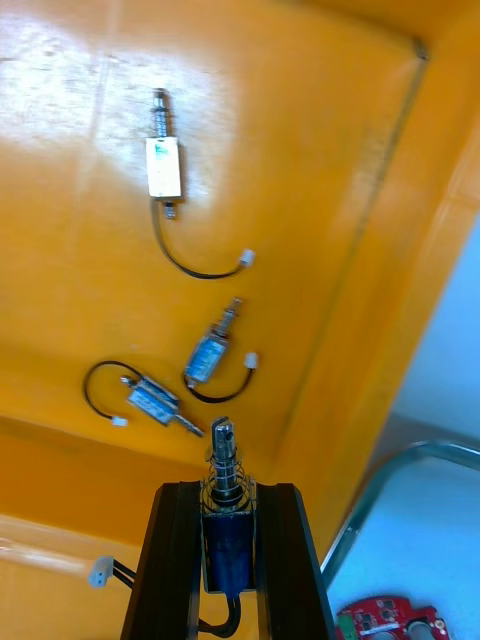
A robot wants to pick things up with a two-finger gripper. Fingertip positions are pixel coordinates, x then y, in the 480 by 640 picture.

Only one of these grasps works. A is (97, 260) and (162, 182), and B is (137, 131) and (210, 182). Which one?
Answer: B

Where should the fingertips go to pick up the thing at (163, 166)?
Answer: [[131, 170], [203, 169]]

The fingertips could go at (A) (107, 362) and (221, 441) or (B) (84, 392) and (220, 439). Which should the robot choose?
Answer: A

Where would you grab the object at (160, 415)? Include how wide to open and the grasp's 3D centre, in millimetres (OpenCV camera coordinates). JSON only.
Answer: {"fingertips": [[148, 424], [184, 382]], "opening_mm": 37, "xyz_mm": [-40, 57, 241]}

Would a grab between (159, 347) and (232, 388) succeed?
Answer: Yes

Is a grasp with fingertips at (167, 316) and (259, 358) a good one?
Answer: No

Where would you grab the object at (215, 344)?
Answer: [[149, 357], [273, 315]]

